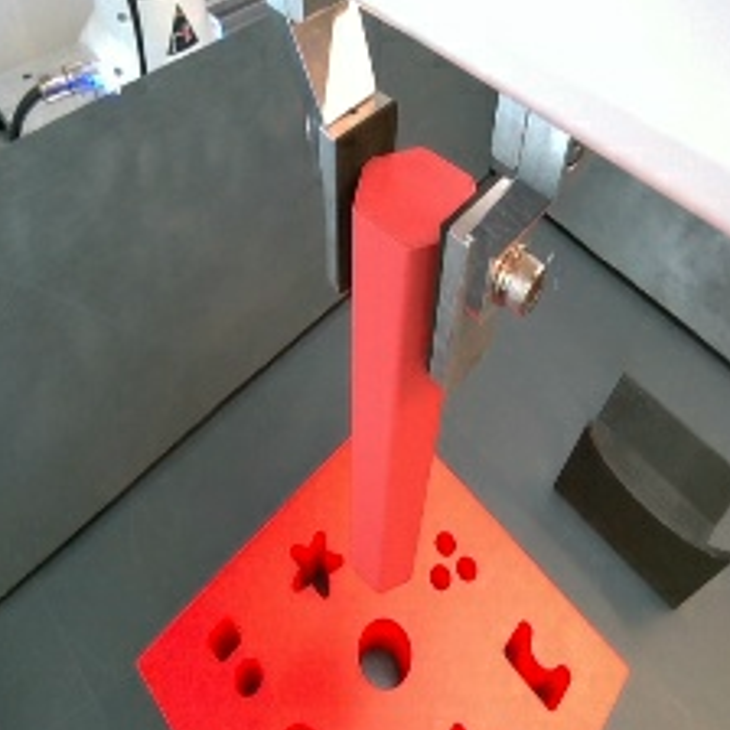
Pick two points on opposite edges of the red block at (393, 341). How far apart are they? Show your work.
Actual span ≈ 15.2 cm
Edges: (359, 572), (422, 150)
Span in pixels = √((422 − 359)² + (572 − 150)²) = 427 px
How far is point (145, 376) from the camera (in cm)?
42.1
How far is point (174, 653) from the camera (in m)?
0.322
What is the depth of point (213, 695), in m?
0.313
